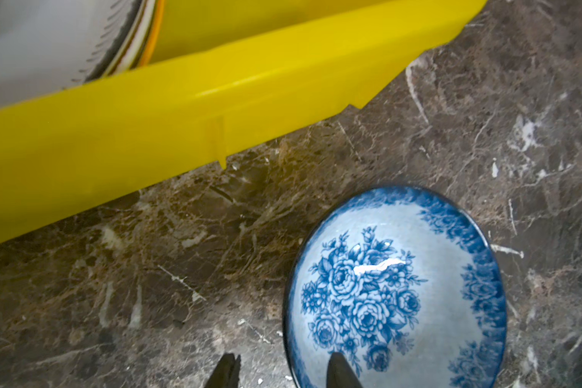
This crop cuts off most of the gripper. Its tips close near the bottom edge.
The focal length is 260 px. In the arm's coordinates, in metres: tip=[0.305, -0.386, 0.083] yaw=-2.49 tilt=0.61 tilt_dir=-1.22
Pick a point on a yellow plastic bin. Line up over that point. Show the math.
Yellow plastic bin: pixel (262, 63)
Going straight down, the gripper lands at: (256, 322)
Offset right in the image ≈ -0.011 m (measured in the arm's xy plane; from this camera angle, the point appears right of the landing spot)
Offset up in the image ≈ 0.090 m
Image right, in the arm's axes = (cos(yaw), sin(yaw)) = (cos(-2.49), sin(-2.49)) = (-0.795, -0.606)
Image up, in the arm's axes = (-sin(yaw), cos(yaw)) = (0.606, -0.795)
Move = offset right * image right + offset up * image up = -0.011 * (-0.795, -0.606) + 0.090 * (0.606, -0.795) = (0.063, -0.065) m
Target = tip + move = (0.305, -0.386) + (0.063, -0.065) = (0.368, -0.451) m
Length of the move = sqrt(0.063^2 + (-0.065)^2) = 0.091 m
Lined up to begin with (within 0.02 m)? 0.091 >= 0.02, so no
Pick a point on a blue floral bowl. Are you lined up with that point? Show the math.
Blue floral bowl: pixel (395, 297)
Going straight down, the gripper lands at: (256, 322)
Offset right in the image ≈ 0.090 m
Offset up in the image ≈ 0.013 m
Image right, in the arm's axes = (cos(yaw), sin(yaw)) = (cos(-2.49), sin(-2.49)) = (-0.795, -0.606)
Image up, in the arm's axes = (-sin(yaw), cos(yaw)) = (0.606, -0.795)
Move = offset right * image right + offset up * image up = 0.090 * (-0.795, -0.606) + 0.013 * (0.606, -0.795) = (-0.064, -0.065) m
Target = tip + move = (0.305, -0.386) + (-0.064, -0.065) = (0.241, -0.451) m
Length of the move = sqrt((-0.064)^2 + (-0.065)^2) = 0.091 m
Lined up (within 0.02 m)? 0.091 >= 0.02, so no
